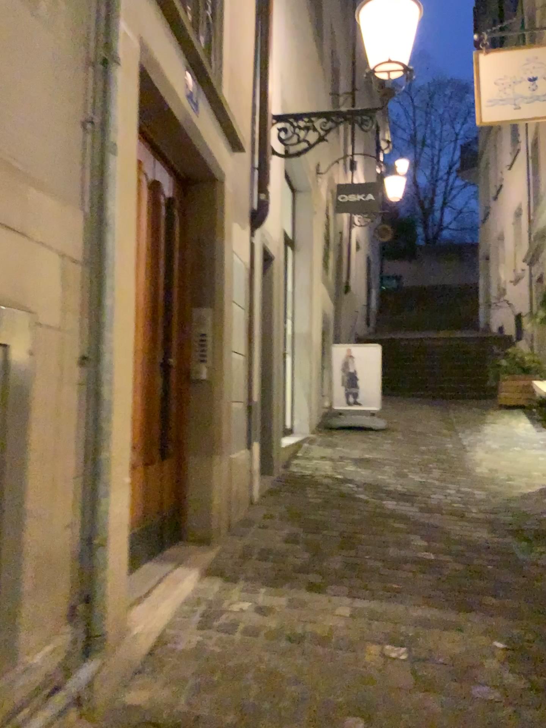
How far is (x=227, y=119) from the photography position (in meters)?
3.70

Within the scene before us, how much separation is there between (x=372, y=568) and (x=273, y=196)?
9.69 feet

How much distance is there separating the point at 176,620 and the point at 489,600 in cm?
144

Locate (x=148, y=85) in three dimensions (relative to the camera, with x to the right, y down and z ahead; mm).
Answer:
(-529, -1155, 2586)

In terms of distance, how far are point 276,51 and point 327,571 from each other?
3744 mm

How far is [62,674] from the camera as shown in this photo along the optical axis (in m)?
1.64

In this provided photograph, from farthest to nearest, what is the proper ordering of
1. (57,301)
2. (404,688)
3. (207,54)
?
1. (207,54)
2. (404,688)
3. (57,301)

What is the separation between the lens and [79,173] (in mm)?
1811

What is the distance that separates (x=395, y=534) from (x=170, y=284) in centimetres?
201

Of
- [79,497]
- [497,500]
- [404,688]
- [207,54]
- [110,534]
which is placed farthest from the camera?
[497,500]

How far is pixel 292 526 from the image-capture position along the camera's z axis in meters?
3.82

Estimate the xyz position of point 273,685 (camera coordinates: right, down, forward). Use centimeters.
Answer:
(0, 113, 208)

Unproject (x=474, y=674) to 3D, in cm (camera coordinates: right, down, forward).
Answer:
(74, 115, 220)

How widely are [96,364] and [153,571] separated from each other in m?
1.33

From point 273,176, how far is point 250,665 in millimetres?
3597

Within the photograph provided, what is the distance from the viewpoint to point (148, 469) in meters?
3.00

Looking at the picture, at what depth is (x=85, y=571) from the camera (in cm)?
181

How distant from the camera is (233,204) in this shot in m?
3.83

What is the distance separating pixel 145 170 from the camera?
113 inches

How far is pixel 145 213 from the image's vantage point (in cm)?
288

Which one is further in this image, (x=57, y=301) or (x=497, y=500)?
(x=497, y=500)

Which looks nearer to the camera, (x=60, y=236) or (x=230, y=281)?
(x=60, y=236)

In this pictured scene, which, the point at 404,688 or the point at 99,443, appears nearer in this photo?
the point at 99,443
